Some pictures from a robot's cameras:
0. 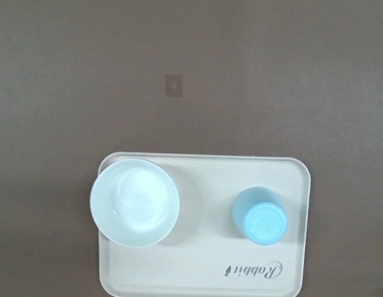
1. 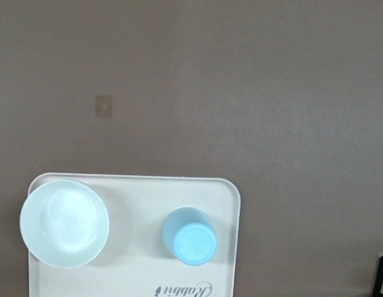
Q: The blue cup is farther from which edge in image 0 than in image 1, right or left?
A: Left
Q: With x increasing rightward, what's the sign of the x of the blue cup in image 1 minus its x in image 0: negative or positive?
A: Negative
